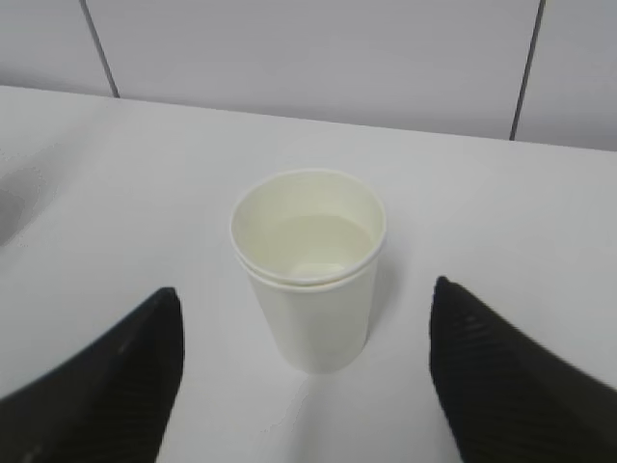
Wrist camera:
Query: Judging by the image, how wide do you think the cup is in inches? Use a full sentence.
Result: A grasp on the cup requires a jaw opening of about 2.5 inches.
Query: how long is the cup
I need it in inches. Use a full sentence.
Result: The maximum extent of the cup is roughly 4.1 inches.
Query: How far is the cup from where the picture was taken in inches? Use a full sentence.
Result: The depth at the cup is 10.3 inches.
